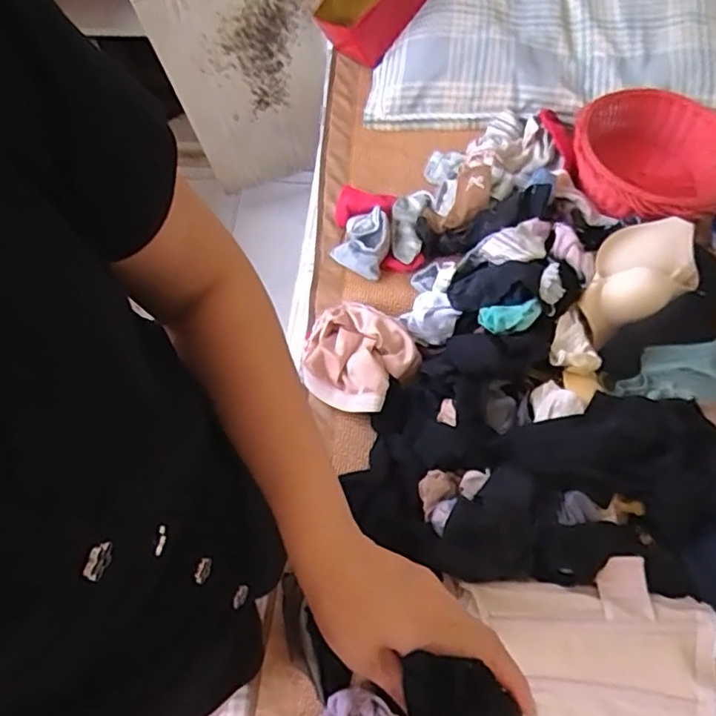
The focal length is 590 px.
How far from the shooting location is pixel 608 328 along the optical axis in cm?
90.6

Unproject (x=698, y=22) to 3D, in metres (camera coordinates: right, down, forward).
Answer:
(0.619, -0.610, 1.070)

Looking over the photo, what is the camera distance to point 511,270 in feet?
2.87

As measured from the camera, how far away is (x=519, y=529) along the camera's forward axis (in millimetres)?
715

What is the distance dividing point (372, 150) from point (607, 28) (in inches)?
19.50

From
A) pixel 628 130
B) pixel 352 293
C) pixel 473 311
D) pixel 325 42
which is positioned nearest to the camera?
pixel 473 311

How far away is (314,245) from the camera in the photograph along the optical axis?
1.05 metres

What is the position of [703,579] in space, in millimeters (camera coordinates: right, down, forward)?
(420, 269, 717)

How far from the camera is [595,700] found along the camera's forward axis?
2.119 ft

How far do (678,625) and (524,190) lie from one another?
25.72 inches

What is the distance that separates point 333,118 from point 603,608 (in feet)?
3.05

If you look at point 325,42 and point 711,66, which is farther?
point 325,42

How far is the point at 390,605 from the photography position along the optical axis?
35.1cm

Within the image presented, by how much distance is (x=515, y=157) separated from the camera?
105.2cm

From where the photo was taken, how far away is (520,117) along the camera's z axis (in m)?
1.09

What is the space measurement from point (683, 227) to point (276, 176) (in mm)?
1069

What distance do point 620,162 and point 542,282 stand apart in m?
0.42

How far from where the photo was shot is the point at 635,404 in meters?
0.79

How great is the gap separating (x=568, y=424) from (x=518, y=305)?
0.607ft

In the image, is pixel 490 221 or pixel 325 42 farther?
pixel 325 42

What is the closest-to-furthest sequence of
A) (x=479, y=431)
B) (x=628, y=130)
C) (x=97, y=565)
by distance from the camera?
(x=97, y=565), (x=479, y=431), (x=628, y=130)

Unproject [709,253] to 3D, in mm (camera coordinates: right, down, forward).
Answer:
(586, -175, 981)
